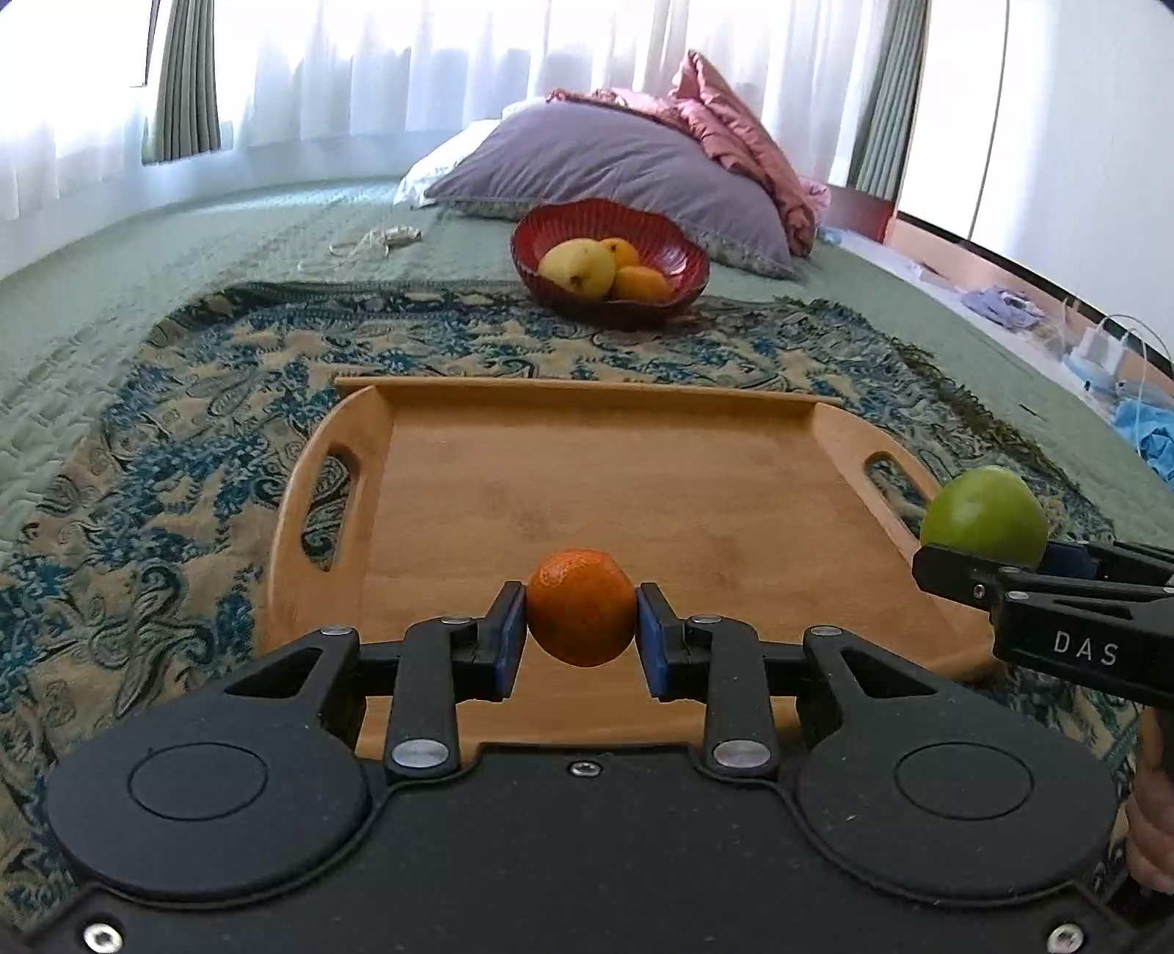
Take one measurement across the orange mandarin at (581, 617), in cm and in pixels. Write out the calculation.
Actual span ≈ 3.2 cm
Edges: (581, 549), (581, 667)
Span in the image = 667 - 549 = 118 px
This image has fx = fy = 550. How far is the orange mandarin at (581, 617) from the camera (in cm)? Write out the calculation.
Distance = focal length * actual span / span in the image = 550 * 3.2 / 118 = 14.9 cm
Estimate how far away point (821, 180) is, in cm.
153.6
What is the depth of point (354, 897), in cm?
3.6
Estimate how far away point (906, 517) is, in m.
0.311
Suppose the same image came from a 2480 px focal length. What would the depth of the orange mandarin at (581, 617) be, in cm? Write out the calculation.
Distance = focal length * actual span / span in the image = 2480 * 3.2 / 118 = 67.3 cm
